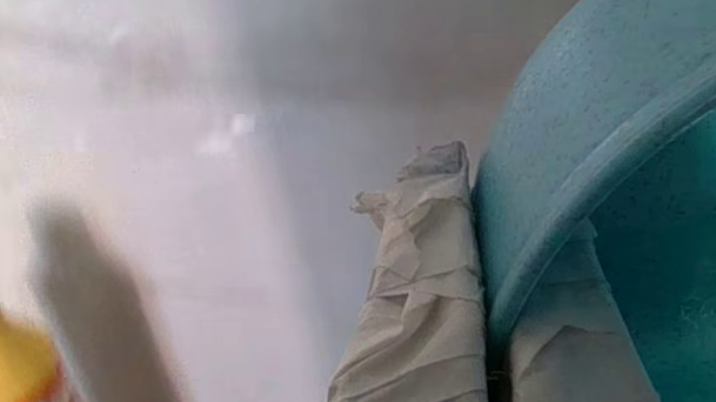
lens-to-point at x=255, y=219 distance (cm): 44.5
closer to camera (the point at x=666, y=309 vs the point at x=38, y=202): point at x=666, y=309
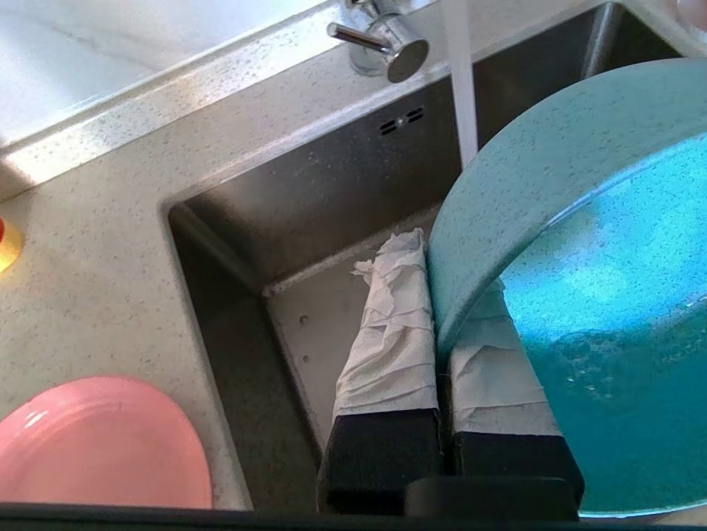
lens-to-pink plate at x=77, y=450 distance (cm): 36.3
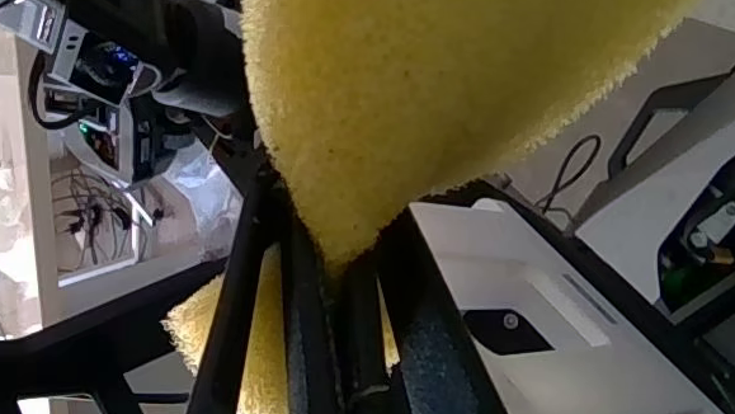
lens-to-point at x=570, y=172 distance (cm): 124.8
